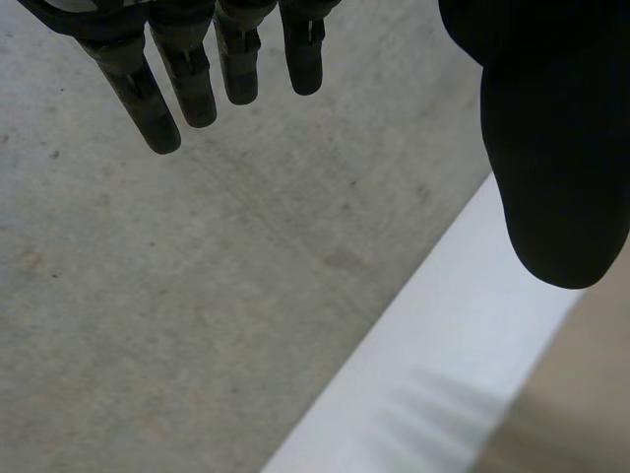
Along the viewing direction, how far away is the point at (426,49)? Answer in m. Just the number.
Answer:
0.682
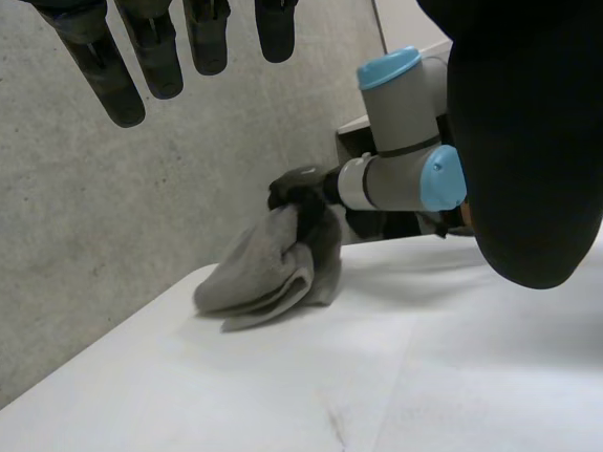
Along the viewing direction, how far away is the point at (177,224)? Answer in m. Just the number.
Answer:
0.896
